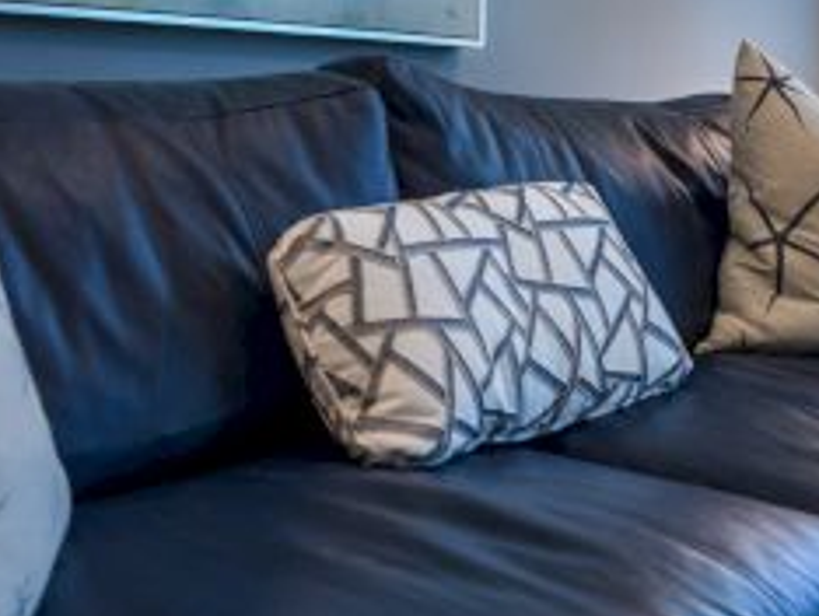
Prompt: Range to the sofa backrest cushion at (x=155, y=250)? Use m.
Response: 1.68m

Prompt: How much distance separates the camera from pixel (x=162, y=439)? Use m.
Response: 1.63m

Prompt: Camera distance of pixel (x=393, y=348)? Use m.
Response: 1.65m

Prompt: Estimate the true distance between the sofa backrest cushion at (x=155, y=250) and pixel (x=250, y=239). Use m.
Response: 0.12m

